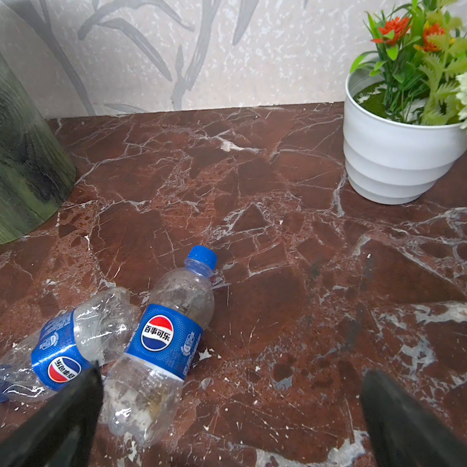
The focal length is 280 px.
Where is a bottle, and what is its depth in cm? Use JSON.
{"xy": [143, 382], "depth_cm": 20.8}
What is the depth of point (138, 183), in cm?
42.9
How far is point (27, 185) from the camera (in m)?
0.388
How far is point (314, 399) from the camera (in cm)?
23.3
